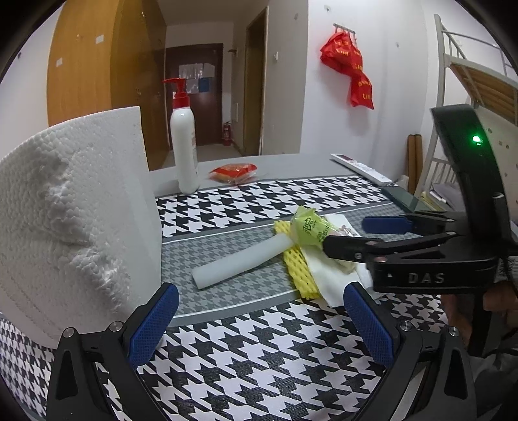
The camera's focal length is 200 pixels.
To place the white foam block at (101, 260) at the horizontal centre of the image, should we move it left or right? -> Right
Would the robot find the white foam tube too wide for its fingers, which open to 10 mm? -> Yes
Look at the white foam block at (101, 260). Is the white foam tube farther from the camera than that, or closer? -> Farther
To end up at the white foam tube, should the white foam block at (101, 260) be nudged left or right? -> Right
